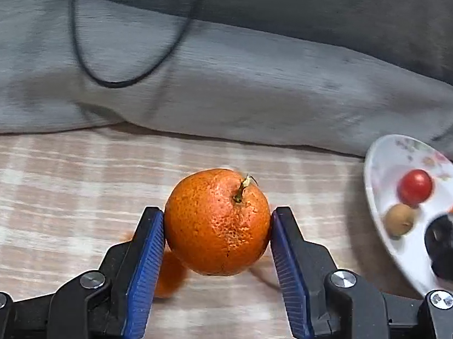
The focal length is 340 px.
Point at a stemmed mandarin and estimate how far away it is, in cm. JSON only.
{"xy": [218, 221], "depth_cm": 10.7}
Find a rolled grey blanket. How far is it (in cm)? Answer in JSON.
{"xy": [115, 62], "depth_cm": 19.0}
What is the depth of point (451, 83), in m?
0.332
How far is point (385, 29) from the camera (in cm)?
26.3
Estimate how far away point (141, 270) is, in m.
0.084
